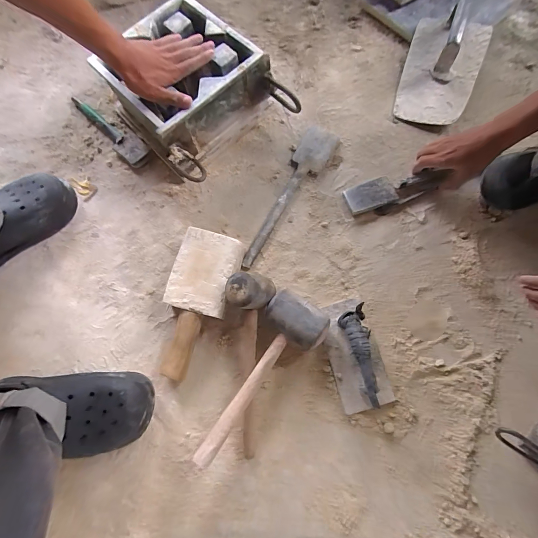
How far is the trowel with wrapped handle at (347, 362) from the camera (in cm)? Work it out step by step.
Edge pixels: (335, 302), (371, 409)
Physical size across the view ≈ 18.4 cm
Size in the image = √((371 - 335)² + (409 - 302)²) = 113 px
Focal length ≈ 320 px
Distance = focal length · physical size / size in the image = 320 · 18.4 / 113 = 52.1 cm
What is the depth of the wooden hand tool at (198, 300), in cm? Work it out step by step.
Edge pixels: (218, 233), (168, 378)
Physical size across the view ≈ 26.8 cm
Size in the image = √((218 - 168)² + (378 - 233)²) = 153 px
Distance = focal length · physical size / size in the image = 320 · 26.8 / 153 = 56.1 cm
